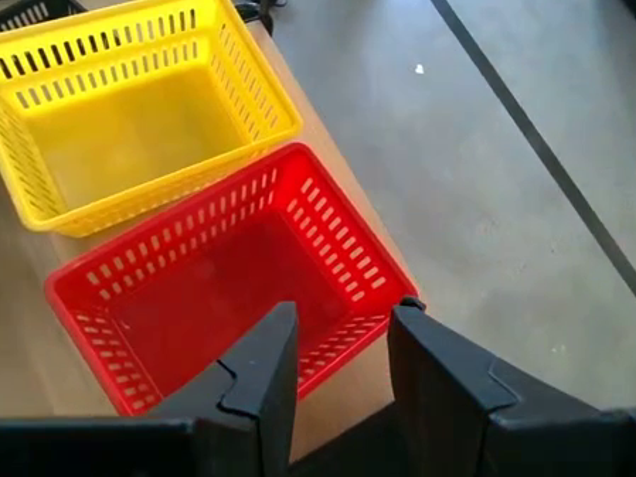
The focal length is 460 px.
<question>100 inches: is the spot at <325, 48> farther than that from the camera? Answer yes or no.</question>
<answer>no</answer>
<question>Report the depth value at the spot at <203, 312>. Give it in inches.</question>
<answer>10.8</answer>
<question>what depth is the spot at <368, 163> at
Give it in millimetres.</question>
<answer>1517</answer>
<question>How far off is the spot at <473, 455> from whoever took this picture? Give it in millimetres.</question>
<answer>65</answer>
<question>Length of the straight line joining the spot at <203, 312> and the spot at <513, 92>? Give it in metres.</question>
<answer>1.845</answer>
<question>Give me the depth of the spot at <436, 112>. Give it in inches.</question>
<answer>65.7</answer>
